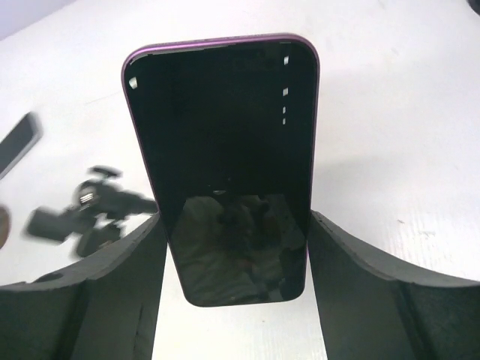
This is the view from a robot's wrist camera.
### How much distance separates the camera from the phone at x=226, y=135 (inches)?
4.5 in.

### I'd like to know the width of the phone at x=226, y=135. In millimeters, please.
69 mm.

